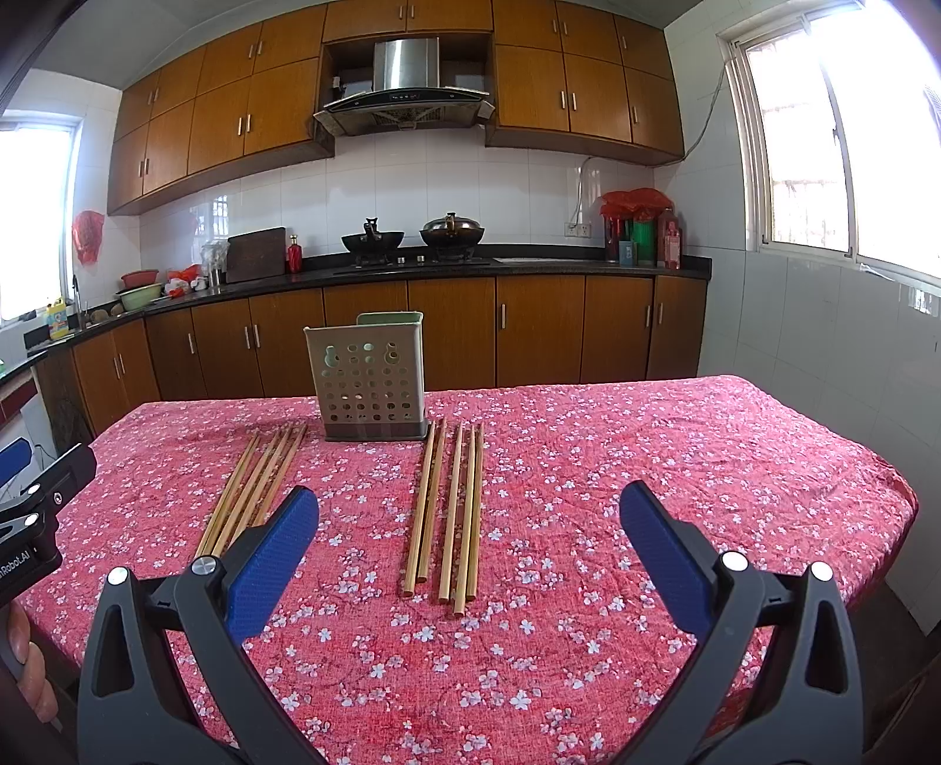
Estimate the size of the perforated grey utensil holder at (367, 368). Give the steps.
Actual size ≈ 15.3 cm
Edges: (362, 314), (369, 440)
Size in pixels = √((369 − 362)² + (440 − 314)²) = 126 px
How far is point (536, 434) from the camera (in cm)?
43.0
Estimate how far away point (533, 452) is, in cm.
39.4
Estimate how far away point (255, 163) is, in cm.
147.0
